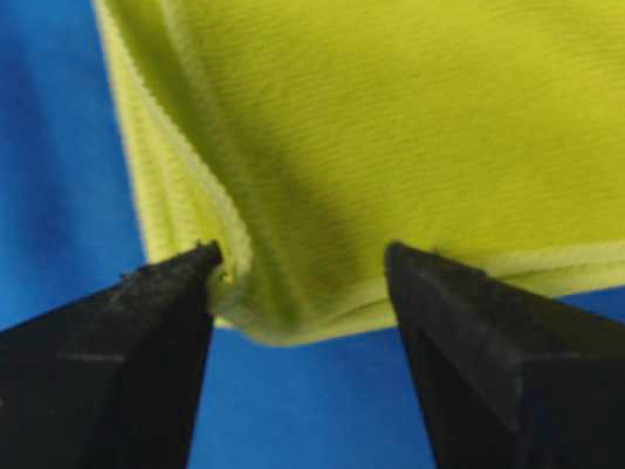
> At what distance from the camera does the surface at <377, 254> appear, in centimetres? Round it. Number only.
18
> What's the length of the vector from the surface at <423, 45> to the surface at <322, 423>, in centimetres? Round it. Number only.
10
> The surface at <266, 419> is how far from the camera, in centimetres? Round it. Number only.
21
> Judging from the image, how far is the surface at <383, 342> from the surface at <33, 28>, in centimetres? Round it. Number only.
13
> What's the distance from my viewpoint to the surface at <423, 45>, in centimetres? Round it. Number only.
19
> The surface at <33, 28> and the surface at <295, 310>: which of them is farther from the lens?
surface at <33, 28>
> If I'm looking through this camera, how far away is the surface at <383, 342>, in centimetres? Round it. Number only.
21
> Depth estimate for the surface at <322, 423>, please. (in centimetres) Round it. Number only.
21
